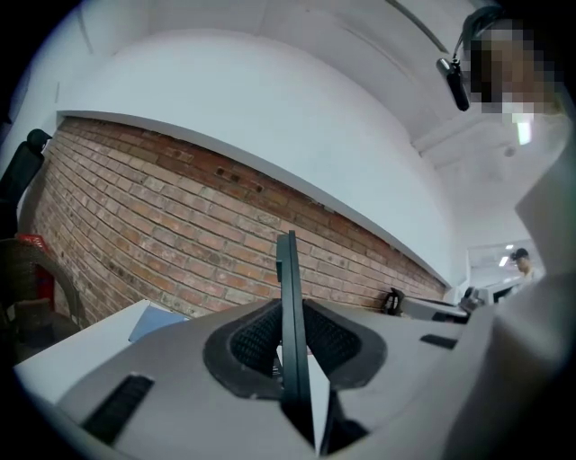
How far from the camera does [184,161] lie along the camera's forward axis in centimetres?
48.7

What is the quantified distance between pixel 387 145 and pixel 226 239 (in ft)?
4.217

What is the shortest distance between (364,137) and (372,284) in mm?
962

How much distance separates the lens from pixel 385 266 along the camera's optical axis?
2.620ft

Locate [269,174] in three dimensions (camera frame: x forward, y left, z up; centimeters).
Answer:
(55.1, 8.5, 23.8)

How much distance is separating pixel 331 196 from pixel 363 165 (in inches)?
13.13

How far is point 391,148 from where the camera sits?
0.845 m

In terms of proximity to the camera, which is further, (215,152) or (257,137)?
(215,152)

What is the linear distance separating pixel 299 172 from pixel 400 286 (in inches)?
43.68

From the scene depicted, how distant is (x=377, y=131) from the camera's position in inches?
32.21

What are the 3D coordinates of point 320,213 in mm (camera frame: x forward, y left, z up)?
(677, -160, 86)

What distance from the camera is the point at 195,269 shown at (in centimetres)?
45.3

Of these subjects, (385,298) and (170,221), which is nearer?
(170,221)

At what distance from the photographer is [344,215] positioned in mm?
660

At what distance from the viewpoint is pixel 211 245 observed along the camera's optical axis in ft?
1.608

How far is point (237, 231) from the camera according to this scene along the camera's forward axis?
53.2cm
